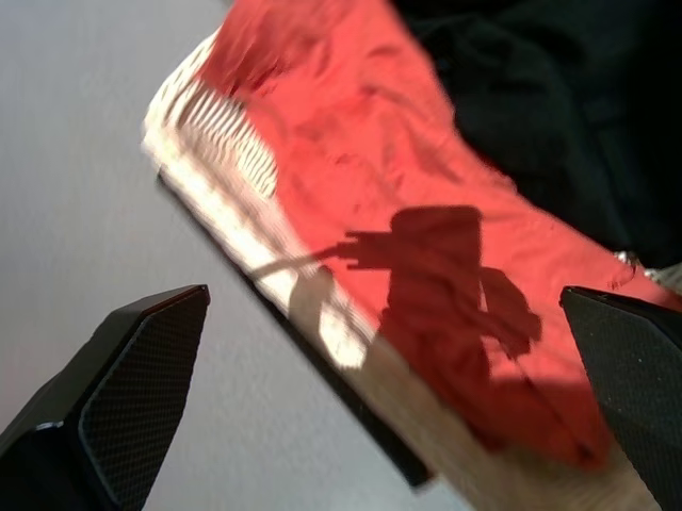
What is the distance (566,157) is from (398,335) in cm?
12.6

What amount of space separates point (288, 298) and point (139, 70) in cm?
25.3

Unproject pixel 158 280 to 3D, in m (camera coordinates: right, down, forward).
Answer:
(-0.139, 0.016, 0.321)

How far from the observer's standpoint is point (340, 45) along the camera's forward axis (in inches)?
9.30

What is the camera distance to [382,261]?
0.242m

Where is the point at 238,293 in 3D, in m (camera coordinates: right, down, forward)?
(-0.073, 0.024, 0.302)

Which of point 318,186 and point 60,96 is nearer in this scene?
point 318,186

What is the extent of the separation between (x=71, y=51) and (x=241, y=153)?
21.0 cm

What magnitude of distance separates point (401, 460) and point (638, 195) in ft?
0.651

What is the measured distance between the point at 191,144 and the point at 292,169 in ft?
0.200

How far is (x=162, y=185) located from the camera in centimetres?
32.4

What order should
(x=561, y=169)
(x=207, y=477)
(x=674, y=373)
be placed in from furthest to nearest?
(x=207, y=477), (x=561, y=169), (x=674, y=373)

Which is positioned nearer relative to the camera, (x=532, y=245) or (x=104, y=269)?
(x=532, y=245)

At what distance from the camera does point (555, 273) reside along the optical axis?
0.704 ft

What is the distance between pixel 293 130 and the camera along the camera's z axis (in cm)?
25.7

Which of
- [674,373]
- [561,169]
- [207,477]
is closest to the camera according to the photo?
[674,373]

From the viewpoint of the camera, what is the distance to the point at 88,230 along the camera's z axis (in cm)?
33.9

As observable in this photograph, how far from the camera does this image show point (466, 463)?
20.0 centimetres

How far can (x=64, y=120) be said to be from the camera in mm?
350

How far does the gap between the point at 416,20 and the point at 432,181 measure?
0.091 m

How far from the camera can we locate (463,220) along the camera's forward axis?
0.735 feet

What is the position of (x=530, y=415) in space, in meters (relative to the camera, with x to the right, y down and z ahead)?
(0.099, 0.081, 0.214)

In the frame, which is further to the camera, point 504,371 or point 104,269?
point 104,269
